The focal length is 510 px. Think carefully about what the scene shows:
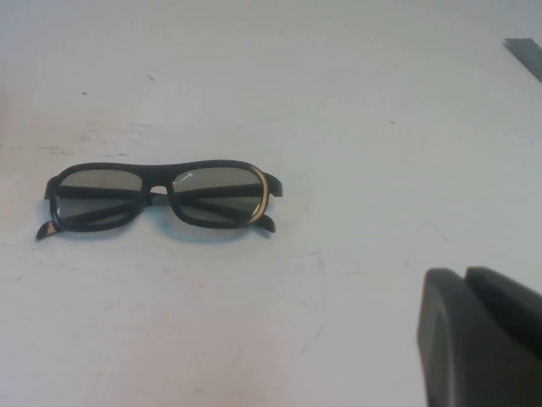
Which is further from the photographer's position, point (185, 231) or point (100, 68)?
point (100, 68)

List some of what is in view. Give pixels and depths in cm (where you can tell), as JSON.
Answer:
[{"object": "thin dark strip", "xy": [524, 54], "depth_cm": 56.6}, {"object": "glasses", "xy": [160, 193]}]

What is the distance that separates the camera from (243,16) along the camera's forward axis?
640mm

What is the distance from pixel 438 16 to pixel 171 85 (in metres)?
0.355

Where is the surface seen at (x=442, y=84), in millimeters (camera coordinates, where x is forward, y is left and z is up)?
(516, -172, 130)

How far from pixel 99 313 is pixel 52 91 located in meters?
0.286

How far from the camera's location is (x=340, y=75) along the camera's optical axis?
52.8 cm

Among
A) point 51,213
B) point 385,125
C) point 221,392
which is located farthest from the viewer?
point 385,125

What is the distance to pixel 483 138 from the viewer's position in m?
0.444

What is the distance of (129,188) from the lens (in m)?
0.347

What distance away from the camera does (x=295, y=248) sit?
337 millimetres

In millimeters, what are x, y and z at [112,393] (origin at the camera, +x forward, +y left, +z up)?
(252, 76, -87)

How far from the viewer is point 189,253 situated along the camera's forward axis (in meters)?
0.324

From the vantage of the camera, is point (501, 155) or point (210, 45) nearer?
point (501, 155)

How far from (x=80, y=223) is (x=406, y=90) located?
0.335 meters

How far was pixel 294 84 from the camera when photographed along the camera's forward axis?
0.511 m

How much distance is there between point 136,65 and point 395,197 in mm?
310

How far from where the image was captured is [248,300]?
0.302 meters
